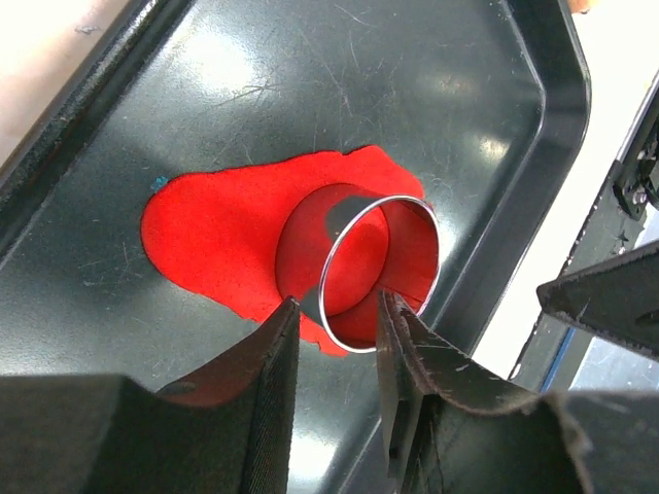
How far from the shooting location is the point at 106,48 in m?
0.116

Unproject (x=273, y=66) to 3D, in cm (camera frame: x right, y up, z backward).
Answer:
(-2.1, 6.9, -17.1)

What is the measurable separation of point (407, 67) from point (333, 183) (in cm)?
6.9

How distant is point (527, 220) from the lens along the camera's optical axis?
0.278m

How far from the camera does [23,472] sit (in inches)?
1.19

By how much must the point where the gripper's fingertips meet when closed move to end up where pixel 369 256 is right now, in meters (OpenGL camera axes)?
(0.015, 0.014, -0.071)

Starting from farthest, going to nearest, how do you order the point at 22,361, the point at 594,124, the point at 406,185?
the point at 594,124 > the point at 406,185 > the point at 22,361

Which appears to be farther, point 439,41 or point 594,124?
point 594,124

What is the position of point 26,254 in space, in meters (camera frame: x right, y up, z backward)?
(-0.092, -0.002, -0.138)

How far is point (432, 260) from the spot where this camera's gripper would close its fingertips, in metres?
0.074

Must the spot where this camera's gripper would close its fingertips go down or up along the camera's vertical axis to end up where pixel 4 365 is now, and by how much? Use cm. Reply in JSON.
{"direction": "down", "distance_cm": 1.8}

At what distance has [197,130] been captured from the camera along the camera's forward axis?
0.523 feet

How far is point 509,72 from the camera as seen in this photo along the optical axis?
0.261m

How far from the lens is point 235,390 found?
73 millimetres

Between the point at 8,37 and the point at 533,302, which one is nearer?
the point at 8,37

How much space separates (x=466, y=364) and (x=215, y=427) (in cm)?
5.7

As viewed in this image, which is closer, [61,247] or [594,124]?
[61,247]

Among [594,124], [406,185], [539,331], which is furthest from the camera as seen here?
[539,331]

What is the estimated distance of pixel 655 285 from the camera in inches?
5.87

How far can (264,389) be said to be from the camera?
0.244 feet

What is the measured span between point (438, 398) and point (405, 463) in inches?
1.35

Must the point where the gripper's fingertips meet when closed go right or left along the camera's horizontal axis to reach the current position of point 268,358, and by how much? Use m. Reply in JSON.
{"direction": "left", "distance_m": 0.017}

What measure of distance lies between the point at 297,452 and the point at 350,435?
0.038 meters

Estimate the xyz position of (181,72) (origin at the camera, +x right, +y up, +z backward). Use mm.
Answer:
(-50, 59, -152)

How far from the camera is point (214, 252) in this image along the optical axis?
0.173m

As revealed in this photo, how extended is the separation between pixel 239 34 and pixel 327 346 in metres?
0.146
